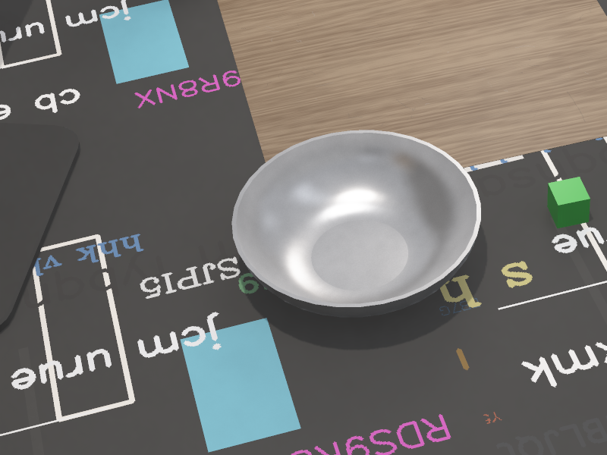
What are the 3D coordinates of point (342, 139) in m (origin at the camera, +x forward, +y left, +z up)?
(1.086, -0.029, 0.064)

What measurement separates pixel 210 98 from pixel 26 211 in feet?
0.603

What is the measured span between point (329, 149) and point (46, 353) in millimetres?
253

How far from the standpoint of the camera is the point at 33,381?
1.006 metres

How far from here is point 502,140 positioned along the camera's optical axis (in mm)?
1130

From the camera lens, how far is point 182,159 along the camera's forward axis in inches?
45.25

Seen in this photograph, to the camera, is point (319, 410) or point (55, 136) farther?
point (55, 136)

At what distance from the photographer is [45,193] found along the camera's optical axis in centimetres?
112.2

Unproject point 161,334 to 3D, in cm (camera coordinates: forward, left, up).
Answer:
(102.5, 9.8, -7.4)

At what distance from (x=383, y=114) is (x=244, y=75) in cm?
12.7

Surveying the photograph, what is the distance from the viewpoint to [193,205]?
111.3 cm

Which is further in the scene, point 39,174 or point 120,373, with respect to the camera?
point 39,174

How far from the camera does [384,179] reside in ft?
3.571

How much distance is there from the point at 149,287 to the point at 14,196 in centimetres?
14.3

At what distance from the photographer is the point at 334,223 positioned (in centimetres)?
107.9

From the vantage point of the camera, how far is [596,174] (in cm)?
109.5

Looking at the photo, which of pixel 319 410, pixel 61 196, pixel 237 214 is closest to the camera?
pixel 319 410
